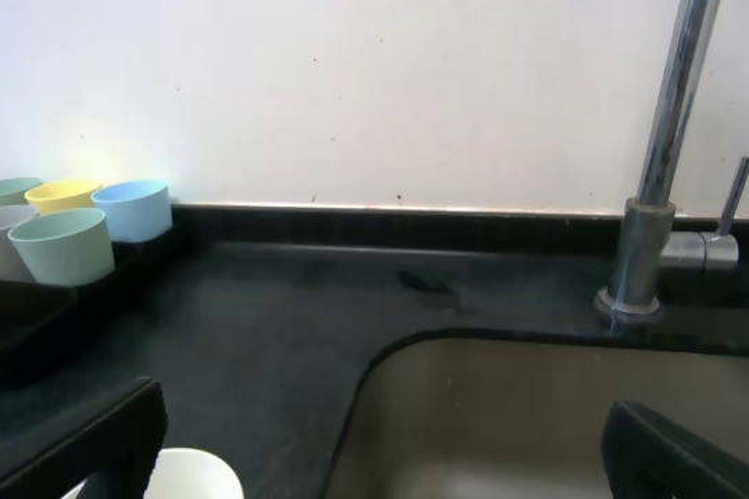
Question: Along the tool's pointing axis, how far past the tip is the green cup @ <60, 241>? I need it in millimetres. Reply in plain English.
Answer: To be level with the green cup @ <60, 241>, the gripper must still advance 274 mm.

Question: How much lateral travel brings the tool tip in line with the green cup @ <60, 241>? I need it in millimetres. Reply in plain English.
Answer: Measured left/right from the fingertips, the green cup @ <60, 241> sits 285 mm left.

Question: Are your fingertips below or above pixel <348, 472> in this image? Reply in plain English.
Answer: The fingertips appear above pixel <348, 472> in the image.

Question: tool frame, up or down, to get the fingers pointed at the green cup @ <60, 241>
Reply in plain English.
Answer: In gripper coordinates, pointing straight at the green cup @ <60, 241> requires the gripper to move down.

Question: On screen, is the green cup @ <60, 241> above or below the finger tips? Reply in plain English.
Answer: In the image, the green cup @ <60, 241> is above the finger tips.

